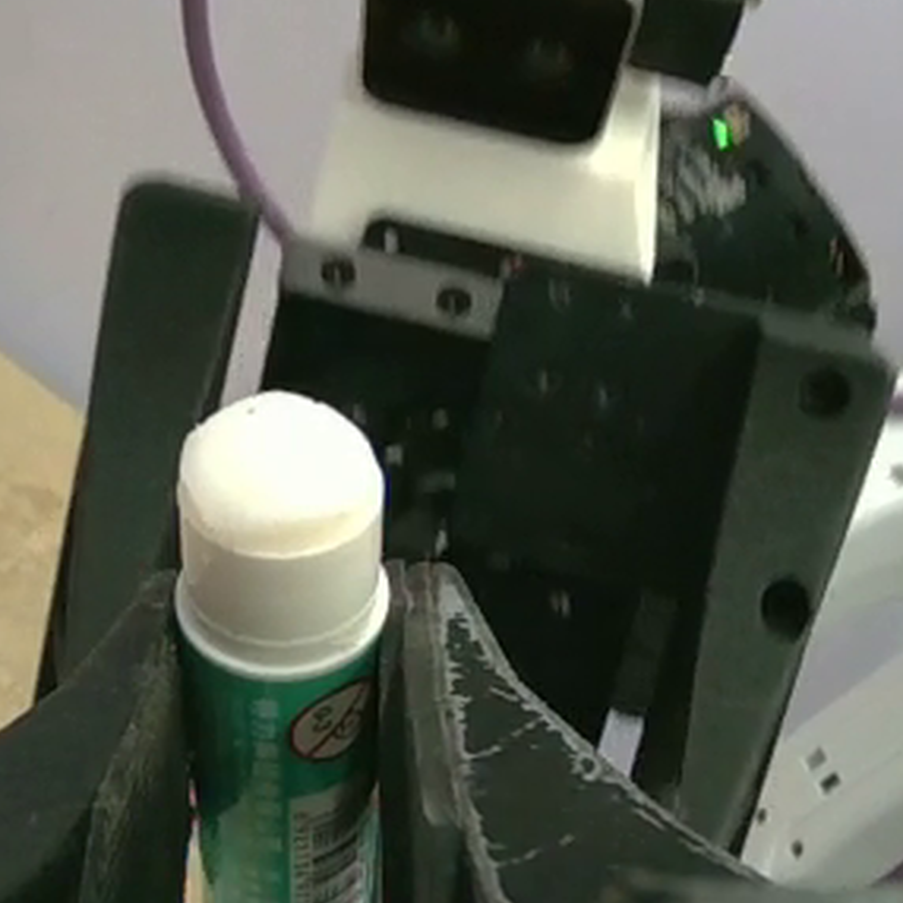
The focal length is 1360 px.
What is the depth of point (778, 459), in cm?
20.4
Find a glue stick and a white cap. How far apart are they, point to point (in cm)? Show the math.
Glue stick: at (279, 614), depth ≈ 11.5 cm
White cap: at (279, 456), depth ≈ 11.5 cm
Offset across the image ≈ 1.3 cm
Depth offset = 11.5 - 11.5 = 0.0 cm
Straight-line distance = √(offset across the image² + depth offset²) = √(1.3² + 0.0²) = 1.3 cm
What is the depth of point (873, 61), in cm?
69.1
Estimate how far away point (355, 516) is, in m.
0.114
